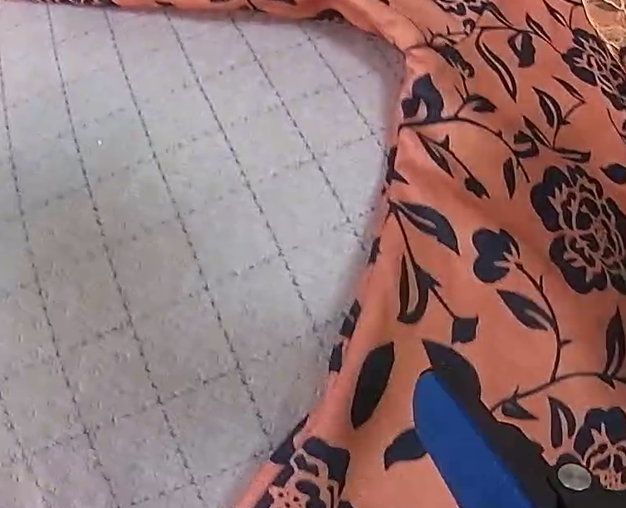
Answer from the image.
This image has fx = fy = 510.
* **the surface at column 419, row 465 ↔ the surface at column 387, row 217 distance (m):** 0.098
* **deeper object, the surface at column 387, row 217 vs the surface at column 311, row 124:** surface at column 311, row 124
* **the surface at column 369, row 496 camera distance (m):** 0.175
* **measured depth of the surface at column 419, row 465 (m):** 0.180
